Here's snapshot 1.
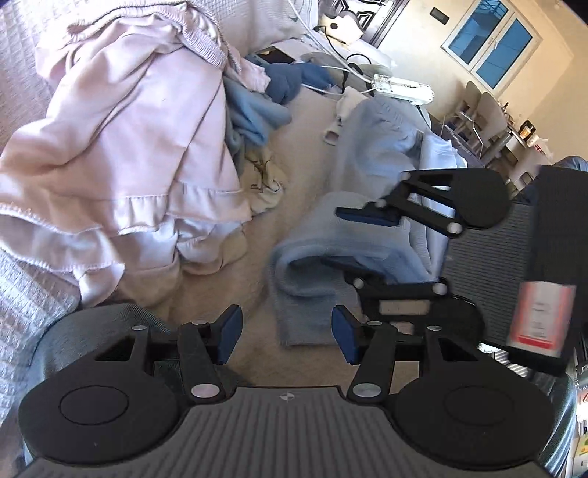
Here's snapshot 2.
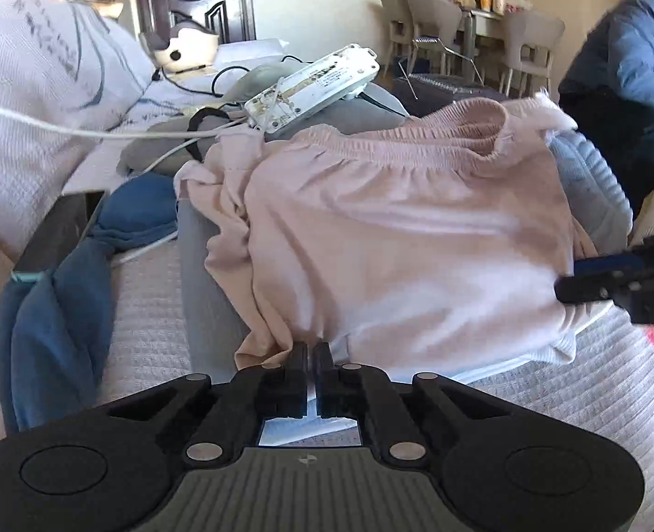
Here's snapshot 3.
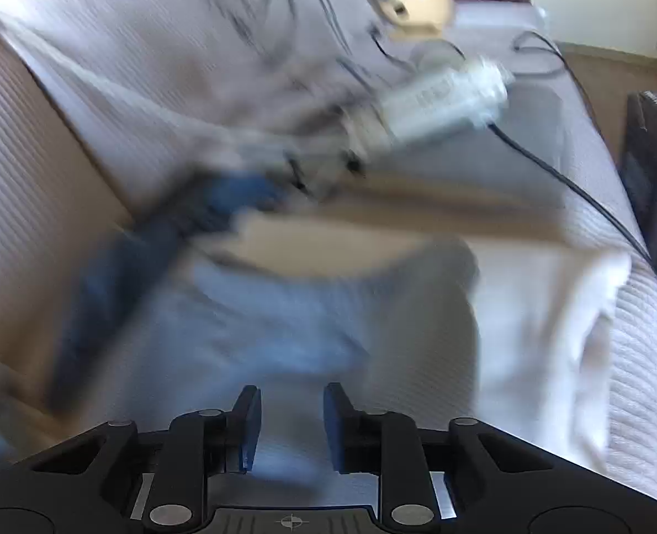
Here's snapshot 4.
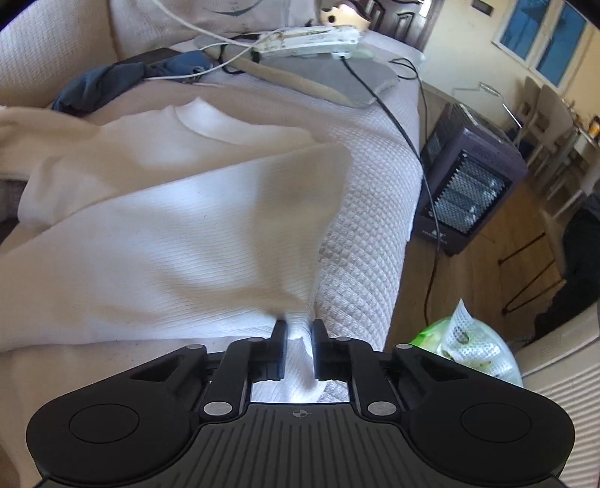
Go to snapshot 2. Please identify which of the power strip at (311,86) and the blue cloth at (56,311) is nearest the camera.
blue cloth
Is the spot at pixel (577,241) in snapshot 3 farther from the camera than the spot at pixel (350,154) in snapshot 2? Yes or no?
yes
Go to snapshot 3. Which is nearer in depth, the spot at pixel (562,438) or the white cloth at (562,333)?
spot at pixel (562,438)
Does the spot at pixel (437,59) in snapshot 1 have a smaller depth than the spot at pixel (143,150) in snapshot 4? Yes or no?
no
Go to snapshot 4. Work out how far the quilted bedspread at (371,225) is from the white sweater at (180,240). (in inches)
6.9
